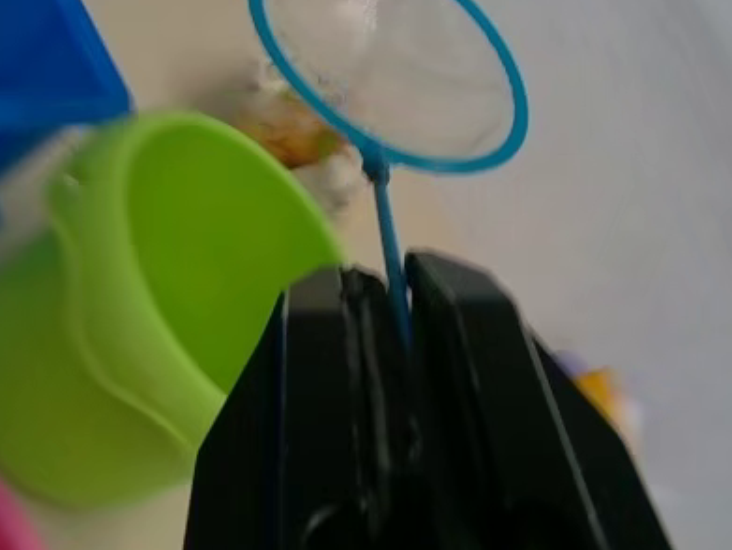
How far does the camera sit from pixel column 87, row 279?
18.4 centimetres.

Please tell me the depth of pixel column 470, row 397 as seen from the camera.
6.5 centimetres.

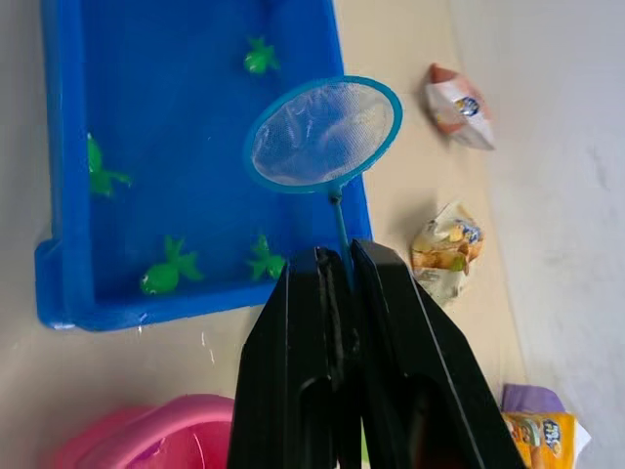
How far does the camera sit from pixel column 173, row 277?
23.4 centimetres.

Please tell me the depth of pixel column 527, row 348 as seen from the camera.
66.6 centimetres.

